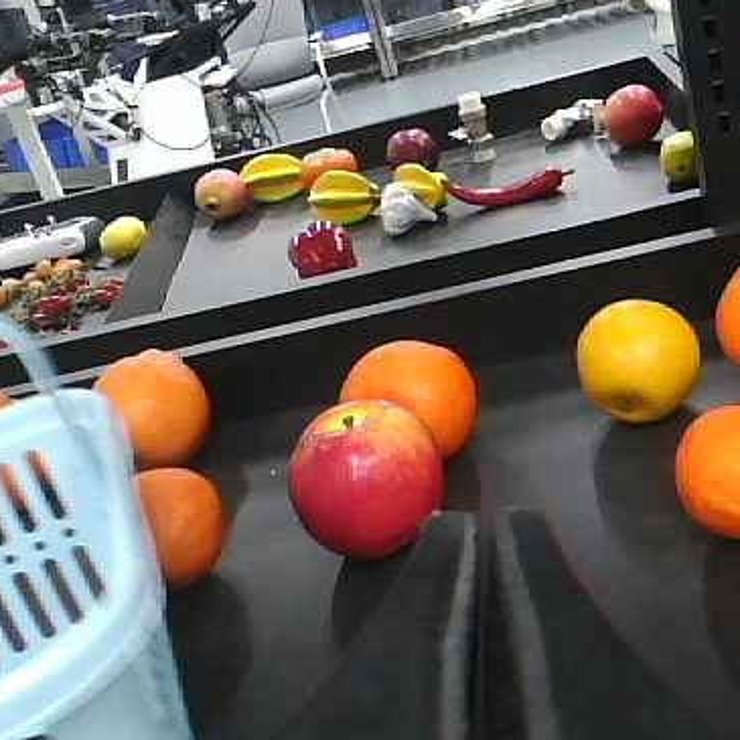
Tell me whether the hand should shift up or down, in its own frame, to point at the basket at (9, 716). down
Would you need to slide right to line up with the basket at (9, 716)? nope
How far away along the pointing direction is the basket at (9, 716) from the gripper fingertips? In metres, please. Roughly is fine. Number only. 0.16
